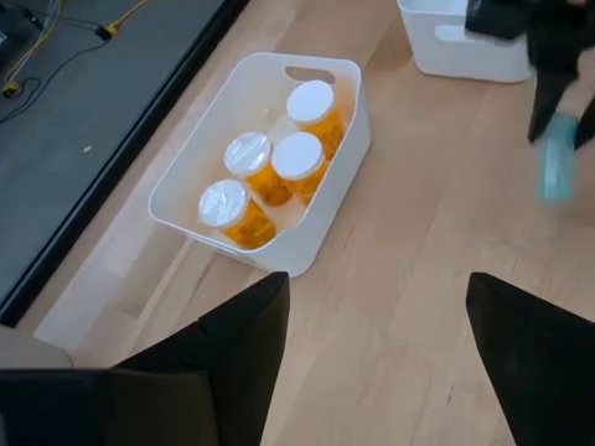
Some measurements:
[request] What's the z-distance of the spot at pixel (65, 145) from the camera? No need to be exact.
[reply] The spot at pixel (65, 145) is at a depth of 87 in.
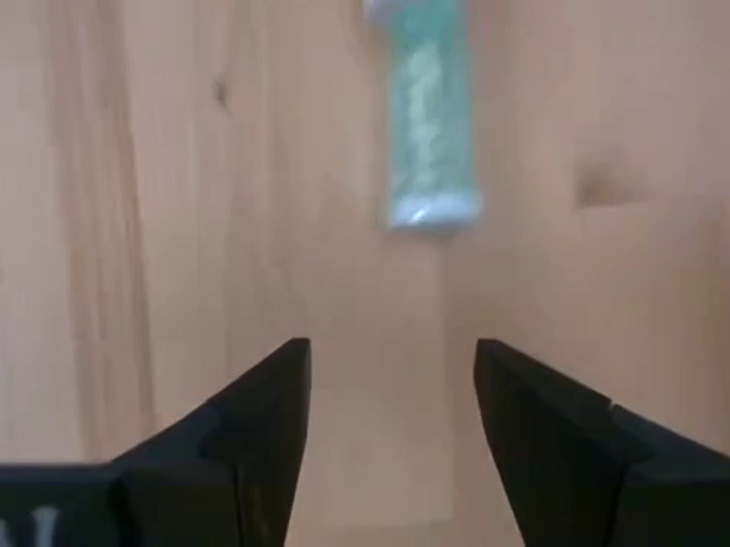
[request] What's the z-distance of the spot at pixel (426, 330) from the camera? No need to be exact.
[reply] The spot at pixel (426, 330) is at a depth of 6 in.
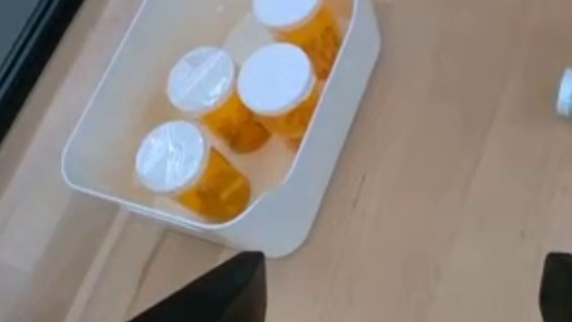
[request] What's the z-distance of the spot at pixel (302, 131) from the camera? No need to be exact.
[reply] The spot at pixel (302, 131) is at a depth of 15 in.
